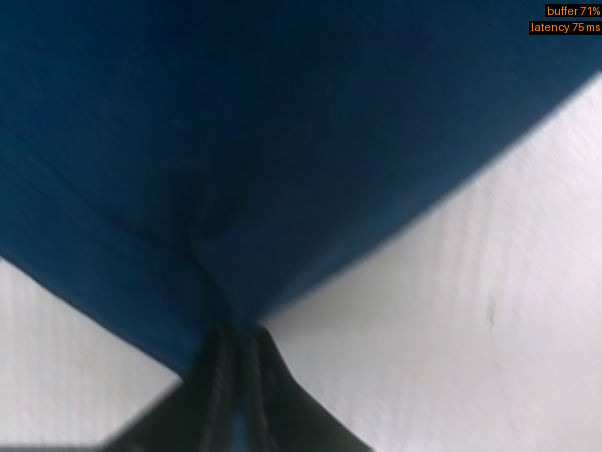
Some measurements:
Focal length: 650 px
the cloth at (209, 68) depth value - 12.7 cm
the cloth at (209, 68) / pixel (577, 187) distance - 7.8 cm
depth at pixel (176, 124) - 13.1 cm
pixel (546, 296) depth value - 14.4 cm
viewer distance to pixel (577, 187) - 13.7 cm
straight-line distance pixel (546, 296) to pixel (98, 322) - 10.0 cm
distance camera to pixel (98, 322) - 14.4 cm
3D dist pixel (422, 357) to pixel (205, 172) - 6.4 cm
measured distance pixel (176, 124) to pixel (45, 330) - 6.0 cm
